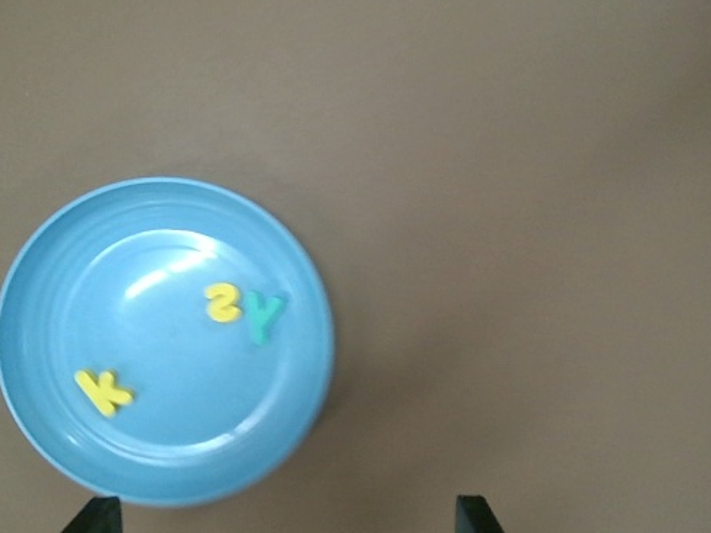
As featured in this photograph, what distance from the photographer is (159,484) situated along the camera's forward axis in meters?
0.336

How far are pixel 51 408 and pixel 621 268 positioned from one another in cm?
38.0

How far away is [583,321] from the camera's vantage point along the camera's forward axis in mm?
389

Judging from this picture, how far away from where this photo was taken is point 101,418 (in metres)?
0.338

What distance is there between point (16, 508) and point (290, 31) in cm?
34.9

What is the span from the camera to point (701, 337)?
1.316ft

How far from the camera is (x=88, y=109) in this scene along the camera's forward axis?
34.3cm

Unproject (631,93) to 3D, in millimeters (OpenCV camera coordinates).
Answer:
(184, -115, 391)

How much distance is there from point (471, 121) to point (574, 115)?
2.79 inches

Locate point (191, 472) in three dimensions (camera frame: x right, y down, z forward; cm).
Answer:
(-10.3, 12.9, 34.2)

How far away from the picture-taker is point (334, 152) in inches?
14.32

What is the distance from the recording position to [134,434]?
1.122ft

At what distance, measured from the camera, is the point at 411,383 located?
373 mm

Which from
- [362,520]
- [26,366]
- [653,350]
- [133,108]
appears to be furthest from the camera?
[653,350]

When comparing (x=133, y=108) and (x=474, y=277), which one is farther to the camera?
(x=474, y=277)

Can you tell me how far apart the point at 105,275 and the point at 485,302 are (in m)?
0.244

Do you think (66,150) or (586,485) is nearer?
(66,150)

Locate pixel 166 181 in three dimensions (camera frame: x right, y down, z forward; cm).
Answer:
(-11.0, -4.9, 32.5)

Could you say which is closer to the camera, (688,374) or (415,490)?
(415,490)

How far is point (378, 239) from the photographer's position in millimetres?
368

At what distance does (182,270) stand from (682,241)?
336mm

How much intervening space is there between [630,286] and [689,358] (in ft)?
0.226

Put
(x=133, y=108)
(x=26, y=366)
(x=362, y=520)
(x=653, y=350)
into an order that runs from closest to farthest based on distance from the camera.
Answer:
(x=26, y=366) → (x=133, y=108) → (x=362, y=520) → (x=653, y=350)
